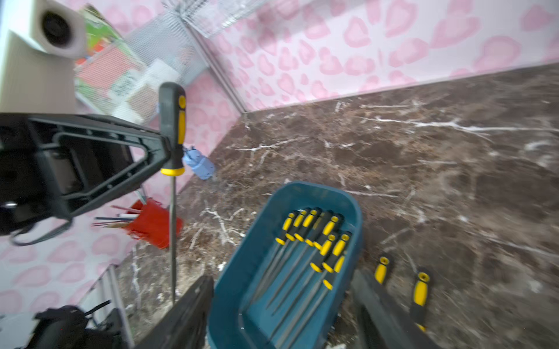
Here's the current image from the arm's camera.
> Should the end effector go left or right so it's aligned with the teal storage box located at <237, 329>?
left
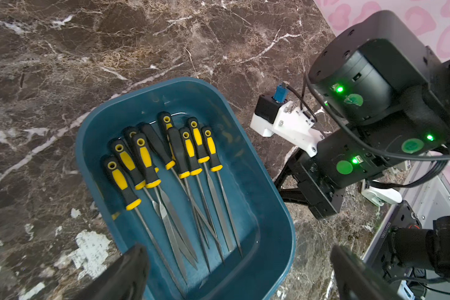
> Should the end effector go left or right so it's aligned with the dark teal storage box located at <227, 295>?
left
